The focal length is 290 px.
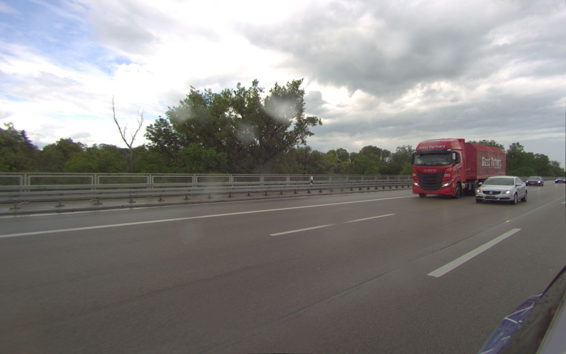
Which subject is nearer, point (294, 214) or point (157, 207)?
point (294, 214)

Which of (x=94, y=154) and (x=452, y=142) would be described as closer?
(x=452, y=142)

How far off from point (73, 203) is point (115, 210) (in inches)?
102

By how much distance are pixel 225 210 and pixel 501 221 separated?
9514 millimetres

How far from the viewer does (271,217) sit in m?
10.1

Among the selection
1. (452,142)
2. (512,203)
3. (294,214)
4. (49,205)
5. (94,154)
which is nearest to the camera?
(294,214)

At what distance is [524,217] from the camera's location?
10.3 m

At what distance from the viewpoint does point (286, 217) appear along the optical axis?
390 inches

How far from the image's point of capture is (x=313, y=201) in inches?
622

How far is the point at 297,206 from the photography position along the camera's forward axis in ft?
43.2

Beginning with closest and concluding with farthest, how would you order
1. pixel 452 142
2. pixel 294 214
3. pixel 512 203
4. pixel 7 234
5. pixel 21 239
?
pixel 21 239
pixel 7 234
pixel 294 214
pixel 512 203
pixel 452 142

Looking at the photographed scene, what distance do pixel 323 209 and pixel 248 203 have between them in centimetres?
405

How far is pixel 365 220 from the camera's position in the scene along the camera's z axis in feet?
30.9

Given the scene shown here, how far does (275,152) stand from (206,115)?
32.6 feet

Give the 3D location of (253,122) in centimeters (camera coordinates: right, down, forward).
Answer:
(-278, -542, 3207)

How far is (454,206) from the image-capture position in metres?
13.5

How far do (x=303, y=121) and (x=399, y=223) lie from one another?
88.9 feet

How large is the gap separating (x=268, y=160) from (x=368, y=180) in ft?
42.1

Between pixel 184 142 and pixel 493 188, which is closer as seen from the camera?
pixel 493 188

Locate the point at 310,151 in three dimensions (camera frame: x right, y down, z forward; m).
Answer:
(6.54, -4.50, 61.92)

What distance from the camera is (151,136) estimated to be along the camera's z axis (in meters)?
48.9

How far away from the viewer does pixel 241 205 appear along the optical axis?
13689 millimetres

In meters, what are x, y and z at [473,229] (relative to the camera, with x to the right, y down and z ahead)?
(5.27, 1.44, 7.92)
